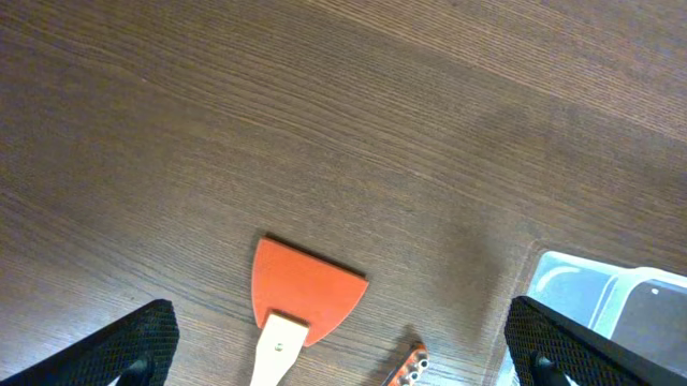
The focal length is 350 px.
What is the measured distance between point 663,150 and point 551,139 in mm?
98

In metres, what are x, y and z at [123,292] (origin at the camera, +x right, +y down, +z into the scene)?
(-0.191, 0.085, 0.299)

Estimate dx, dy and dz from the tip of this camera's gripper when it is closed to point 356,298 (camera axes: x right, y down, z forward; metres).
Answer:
(0.011, 0.055, 0.199)

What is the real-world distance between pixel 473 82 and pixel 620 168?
0.484ft

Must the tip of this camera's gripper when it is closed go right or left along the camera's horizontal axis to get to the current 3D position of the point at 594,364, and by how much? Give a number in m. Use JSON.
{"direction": "right", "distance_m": 0.047}

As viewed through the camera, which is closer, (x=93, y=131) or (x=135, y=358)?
(x=135, y=358)

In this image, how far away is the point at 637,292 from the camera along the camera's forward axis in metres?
0.301

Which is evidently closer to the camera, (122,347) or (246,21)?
(122,347)

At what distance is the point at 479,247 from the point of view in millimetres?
298

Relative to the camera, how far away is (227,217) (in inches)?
11.64

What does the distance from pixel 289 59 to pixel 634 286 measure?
356 mm

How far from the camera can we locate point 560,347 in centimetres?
7.3

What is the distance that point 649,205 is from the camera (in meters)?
0.297

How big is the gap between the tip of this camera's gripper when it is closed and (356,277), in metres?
0.203

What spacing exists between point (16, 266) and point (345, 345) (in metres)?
0.291

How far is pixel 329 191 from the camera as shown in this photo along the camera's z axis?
11.61 inches

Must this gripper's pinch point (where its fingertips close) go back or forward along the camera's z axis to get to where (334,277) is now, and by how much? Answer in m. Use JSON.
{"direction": "forward", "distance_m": 0.197}

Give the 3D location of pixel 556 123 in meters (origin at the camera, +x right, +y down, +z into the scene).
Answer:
(0.179, -0.059, 0.293)

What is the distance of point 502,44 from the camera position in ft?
0.948

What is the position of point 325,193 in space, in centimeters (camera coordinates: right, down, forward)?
(-1.6, 0.0, 29.5)

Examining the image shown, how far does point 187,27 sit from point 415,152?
0.217m

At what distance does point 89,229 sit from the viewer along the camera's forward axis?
0.970 ft

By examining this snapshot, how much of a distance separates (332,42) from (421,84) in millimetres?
82

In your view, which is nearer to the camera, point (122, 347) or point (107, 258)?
point (122, 347)

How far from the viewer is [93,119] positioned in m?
0.290
